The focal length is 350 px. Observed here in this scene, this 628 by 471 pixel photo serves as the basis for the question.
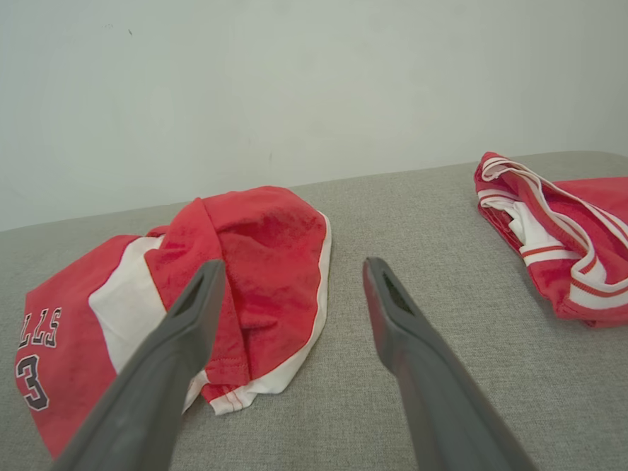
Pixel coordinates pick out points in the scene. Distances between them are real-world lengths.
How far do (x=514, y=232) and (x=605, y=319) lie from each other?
9.1 cm

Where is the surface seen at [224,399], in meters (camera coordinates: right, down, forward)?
(-0.052, 0.095, 0.195)

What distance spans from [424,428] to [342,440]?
0.426ft

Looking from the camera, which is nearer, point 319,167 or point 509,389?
point 509,389

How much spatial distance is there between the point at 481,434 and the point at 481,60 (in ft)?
2.101

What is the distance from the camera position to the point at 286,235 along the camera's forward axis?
0.243 metres

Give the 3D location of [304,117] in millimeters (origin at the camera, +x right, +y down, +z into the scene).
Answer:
(-18, -207, 626)

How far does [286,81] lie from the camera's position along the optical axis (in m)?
0.601

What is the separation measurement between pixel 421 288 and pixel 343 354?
7.9 cm

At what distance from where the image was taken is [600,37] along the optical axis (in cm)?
54.0

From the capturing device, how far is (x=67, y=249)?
409 millimetres

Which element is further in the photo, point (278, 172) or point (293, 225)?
point (278, 172)

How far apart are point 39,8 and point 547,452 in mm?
850

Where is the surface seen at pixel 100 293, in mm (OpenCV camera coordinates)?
(-112, 30, 177)

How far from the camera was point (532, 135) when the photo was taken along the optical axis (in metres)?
0.615

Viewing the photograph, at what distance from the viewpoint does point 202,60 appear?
1.945 ft

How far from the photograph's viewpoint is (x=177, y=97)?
2.041 ft

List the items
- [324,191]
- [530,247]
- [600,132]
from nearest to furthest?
1. [530,247]
2. [324,191]
3. [600,132]

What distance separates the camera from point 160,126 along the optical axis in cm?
64.7

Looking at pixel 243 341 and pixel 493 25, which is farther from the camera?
pixel 493 25

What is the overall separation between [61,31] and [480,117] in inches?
28.47

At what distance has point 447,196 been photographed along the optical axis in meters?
0.373

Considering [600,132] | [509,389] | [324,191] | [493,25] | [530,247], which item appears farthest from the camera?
[600,132]
